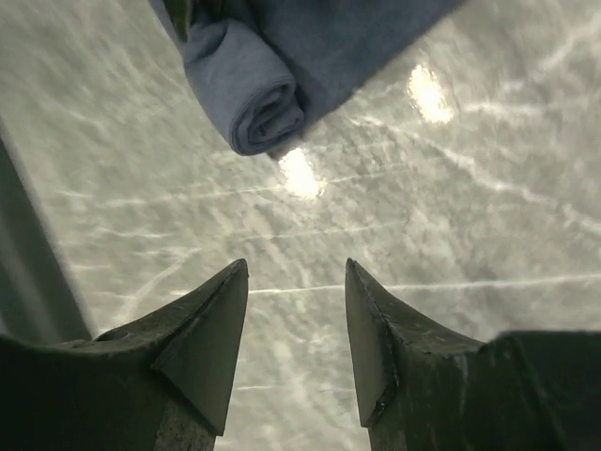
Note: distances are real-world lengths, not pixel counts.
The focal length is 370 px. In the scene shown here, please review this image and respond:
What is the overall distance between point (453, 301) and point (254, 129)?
0.165 meters

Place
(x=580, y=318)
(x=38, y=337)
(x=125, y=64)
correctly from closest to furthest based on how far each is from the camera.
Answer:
1. (x=580, y=318)
2. (x=125, y=64)
3. (x=38, y=337)

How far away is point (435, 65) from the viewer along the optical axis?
0.730 ft

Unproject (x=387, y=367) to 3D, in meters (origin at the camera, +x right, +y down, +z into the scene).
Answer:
(0.015, 0.026, 0.068)

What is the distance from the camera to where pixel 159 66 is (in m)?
0.291

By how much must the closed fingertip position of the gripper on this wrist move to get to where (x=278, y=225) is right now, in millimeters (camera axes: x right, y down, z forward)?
(-16, -17, 119)

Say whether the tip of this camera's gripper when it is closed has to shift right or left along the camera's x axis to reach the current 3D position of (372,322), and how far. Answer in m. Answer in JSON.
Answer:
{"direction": "right", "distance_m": 0.020}

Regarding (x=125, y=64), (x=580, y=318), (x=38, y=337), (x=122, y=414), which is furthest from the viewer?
(x=38, y=337)

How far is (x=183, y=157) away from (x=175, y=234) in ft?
0.206

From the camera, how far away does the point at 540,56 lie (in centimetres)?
20.4

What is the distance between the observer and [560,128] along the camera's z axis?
0.668 feet

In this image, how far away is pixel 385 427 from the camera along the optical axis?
73 mm

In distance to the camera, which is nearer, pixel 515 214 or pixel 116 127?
pixel 515 214

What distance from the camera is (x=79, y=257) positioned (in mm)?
341

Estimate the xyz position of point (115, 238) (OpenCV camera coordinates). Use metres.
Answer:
(-0.170, 0.013, 0.324)

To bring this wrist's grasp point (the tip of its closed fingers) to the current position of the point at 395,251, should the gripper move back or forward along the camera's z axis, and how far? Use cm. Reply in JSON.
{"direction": "forward", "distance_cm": 9.2}

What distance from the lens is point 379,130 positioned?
9.35 inches

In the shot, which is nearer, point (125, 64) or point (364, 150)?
point (364, 150)

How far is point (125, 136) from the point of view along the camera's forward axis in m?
0.310

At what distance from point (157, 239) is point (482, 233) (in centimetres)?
24.7

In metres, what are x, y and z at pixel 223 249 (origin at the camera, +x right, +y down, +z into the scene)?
(-0.066, 0.020, 0.286)

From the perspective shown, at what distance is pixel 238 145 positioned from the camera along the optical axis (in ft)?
0.761

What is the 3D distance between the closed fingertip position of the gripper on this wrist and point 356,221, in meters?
0.108

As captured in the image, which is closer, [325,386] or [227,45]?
[227,45]

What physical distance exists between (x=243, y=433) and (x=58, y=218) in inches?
10.18

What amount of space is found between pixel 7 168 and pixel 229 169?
25.5 centimetres

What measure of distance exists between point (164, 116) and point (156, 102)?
0.014m
